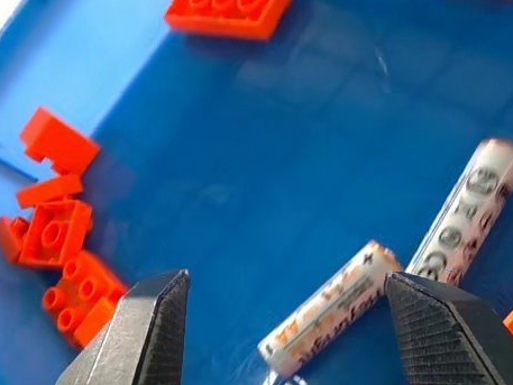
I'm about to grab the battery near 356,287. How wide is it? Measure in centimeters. 1.3 centimeters.
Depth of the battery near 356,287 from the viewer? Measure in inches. 5.0 inches.
